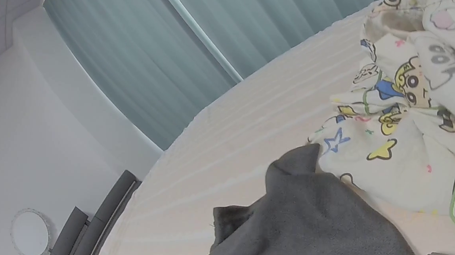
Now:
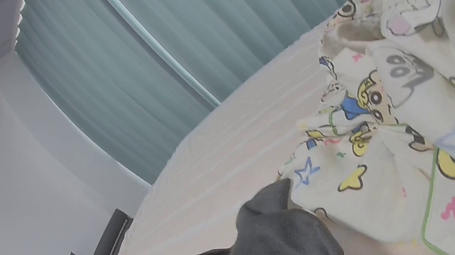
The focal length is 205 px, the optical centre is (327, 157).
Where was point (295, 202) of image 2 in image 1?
[322, 167]
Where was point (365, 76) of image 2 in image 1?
[405, 61]
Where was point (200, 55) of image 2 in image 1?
[229, 30]
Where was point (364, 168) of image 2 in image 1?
[394, 141]
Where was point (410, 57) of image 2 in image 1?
[449, 49]
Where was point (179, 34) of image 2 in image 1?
[212, 6]
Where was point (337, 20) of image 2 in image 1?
[382, 7]
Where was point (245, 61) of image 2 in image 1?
[273, 42]
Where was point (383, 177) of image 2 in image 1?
[411, 153]
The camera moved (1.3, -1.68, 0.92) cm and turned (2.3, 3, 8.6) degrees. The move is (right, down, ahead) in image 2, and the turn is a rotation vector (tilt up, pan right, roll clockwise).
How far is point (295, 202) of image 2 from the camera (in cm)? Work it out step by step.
Same point in image 1: (322, 167)
Lens distortion: small
Corrected for the turn = (322, 167) rotated by (-2.3, -3, -8.6) degrees = (313, 177)
Parallax in y = 177 - 202 = -25 px
Pixels from centre = 177 - 157 = 20 px
Depth = (focal length * move down - pixels from centre * move ahead) / parallax = (205 * (-1.68) - 20 * 0.92) / (-25) = (-344.4 - 18.4) / (-25) = -362.8 / (-25) = 14.5 cm
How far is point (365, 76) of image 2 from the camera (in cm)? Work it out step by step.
Same point in image 1: (405, 61)
Lens distortion: too large to triangulate
Depth ≈ 13.0 cm
